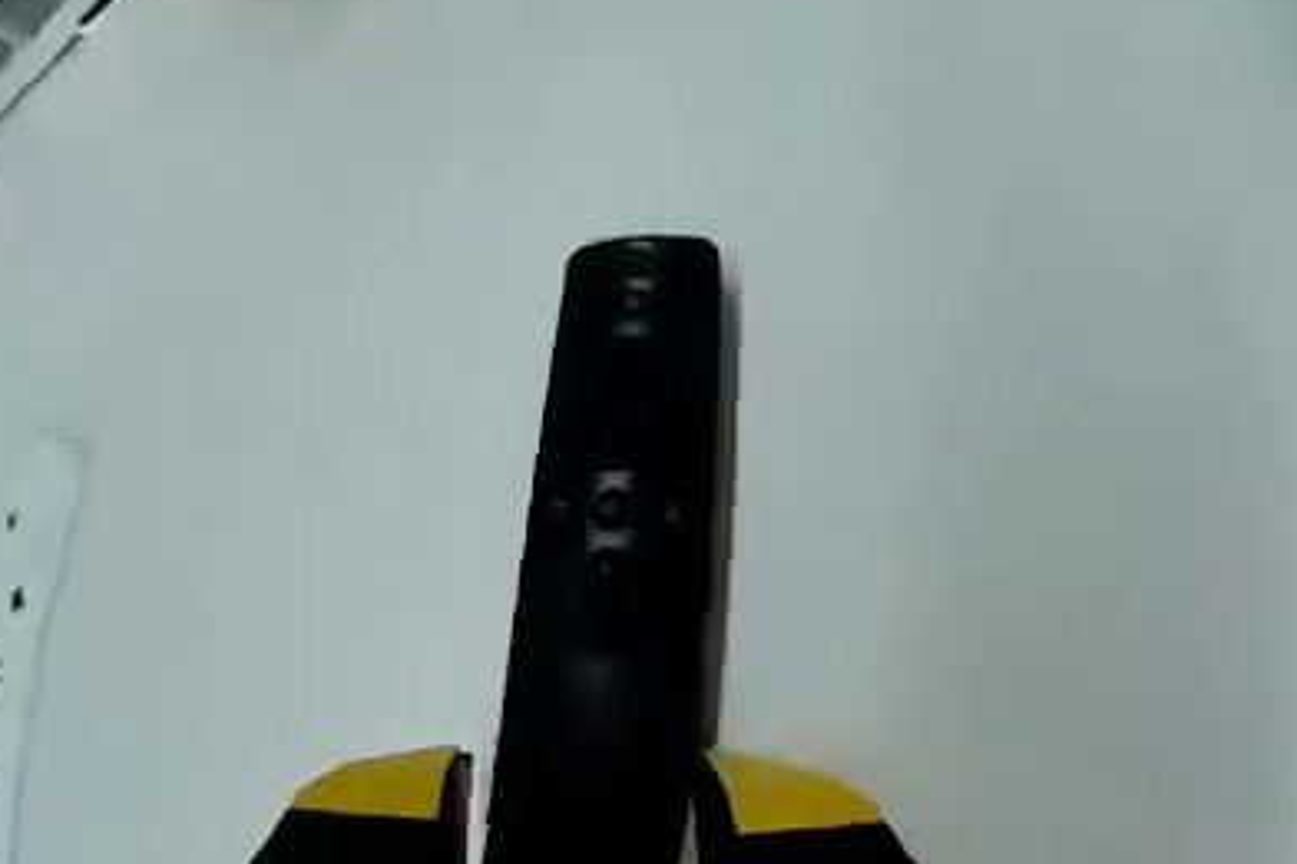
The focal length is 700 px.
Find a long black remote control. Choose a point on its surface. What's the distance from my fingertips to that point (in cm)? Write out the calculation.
Where the fingertips would meet: at (583, 676), depth ≈ 12.4 cm
Long black remote control: at (613, 597), depth ≈ 13.0 cm
Ahead = object depth - fingertip depth = 13.0 - 12.4 = 0.6 cm
Right of the fingertips ≈ 0.6 cm
Down from the fingertips ≈ -1.4 cm
Distance = √(ahead² + right² + down²) = √(0.6² + 0.6² + (-1.4)²) = 1.6 cm
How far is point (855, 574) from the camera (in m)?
0.139
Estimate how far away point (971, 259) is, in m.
0.164
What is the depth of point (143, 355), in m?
0.219
